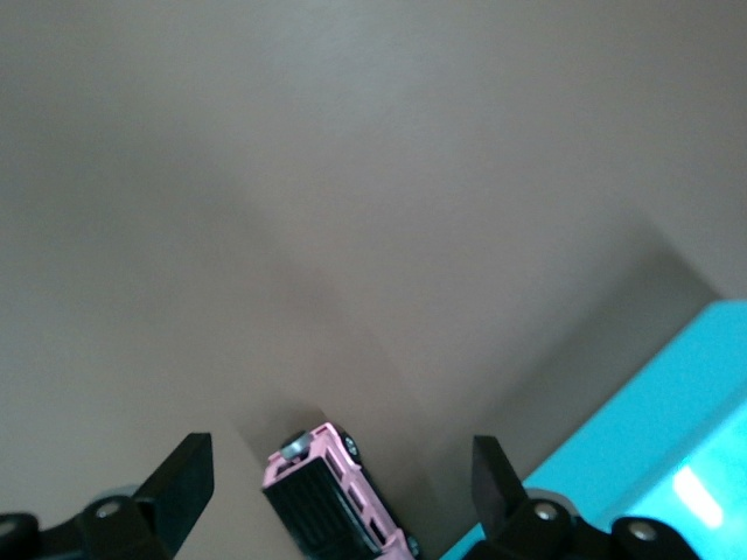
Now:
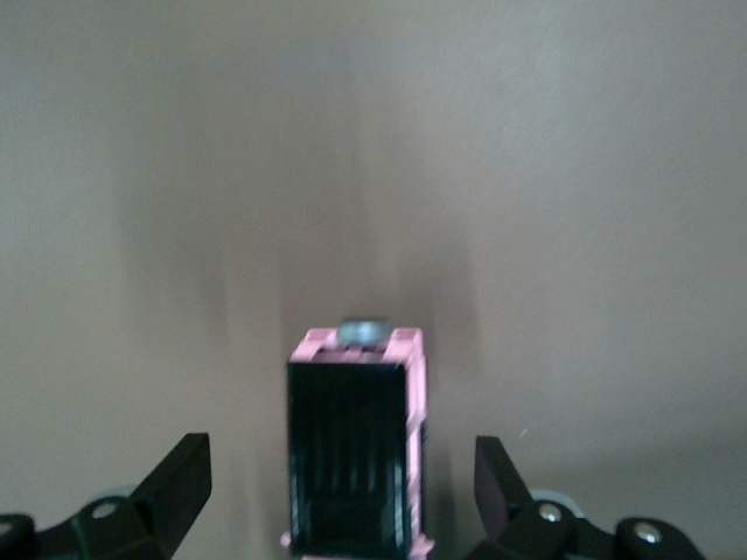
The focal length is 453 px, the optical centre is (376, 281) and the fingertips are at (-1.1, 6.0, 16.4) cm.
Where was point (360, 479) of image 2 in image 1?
[333, 527]
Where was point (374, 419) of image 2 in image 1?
[320, 493]
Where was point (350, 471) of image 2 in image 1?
[326, 526]
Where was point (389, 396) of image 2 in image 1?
[320, 477]
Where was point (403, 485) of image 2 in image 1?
[357, 519]
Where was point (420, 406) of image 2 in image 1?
[351, 464]
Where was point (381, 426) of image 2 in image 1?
[326, 494]
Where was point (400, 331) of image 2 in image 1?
[316, 432]
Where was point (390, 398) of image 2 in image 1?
[321, 478]
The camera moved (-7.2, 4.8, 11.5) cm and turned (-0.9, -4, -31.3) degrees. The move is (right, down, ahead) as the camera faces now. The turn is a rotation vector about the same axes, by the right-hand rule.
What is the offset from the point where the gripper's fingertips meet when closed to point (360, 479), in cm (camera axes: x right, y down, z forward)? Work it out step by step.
Match in image 1: (333, 527)
Lens distortion: small
Without the rotation = (333, 527) rotated by (0.9, 4, 31.3) degrees = (247, 466)
Parallax in x = 247 - 360 = -113 px
Pixels from centre = 247 - 376 = -129 px
Depth = (focal length · move right - pixels from centre · move ahead) / parallax = (453 · (-7.2) - (-129) · 11.5) / (-113) = (-3261.6 - (-1483.5)) / (-113) = -1778.1 / (-113) = 15.7 cm
Right of the camera = (x - centre x) · depth / focal length = (360 - 376) · 15.7 / 453 = -0.6 cm
Down from the camera = (y - centre y) · depth / focal length = (479 - 281) · 15.7 / 453 = 6.9 cm
Offset = (right, down, depth) - fingertips = (-0.6, 6.9, 15.7) - (-1.1, 6.0, 16.4) = (0.5, 0.9, -0.7) cm
Between the fingers? yes
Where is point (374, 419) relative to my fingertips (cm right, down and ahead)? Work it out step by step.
Match in image 1: (320, 493)
Lens distortion: small
Without the rotation = (320, 493) rotated by (0.9, 4, 31.3) degrees = (253, 432)
Parallax in x = 253 - 374 = -121 px
Pixels from centre = 253 - 376 = -123 px
Depth = (focal length · move right - pixels from centre · move ahead) / parallax = (453 · (-7.2) - (-123) · 11.5) / (-121) = (-3261.6 - (-1414.5)) / (-121) = -1847.1 / (-121) = 15.3 cm
Right of the camera = (x - centre x) · depth / focal length = (374 - 376) · 15.3 / 453 = -0.1 cm
Down from the camera = (y - centre y) · depth / focal length = (419 - 281) · 15.3 / 453 = 4.7 cm
Offset = (right, down, depth) - fingertips = (-0.1, 4.7, 15.3) - (-1.1, 6.0, 16.4) = (1.0, -1.3, -1.1) cm
Between the fingers? maybe
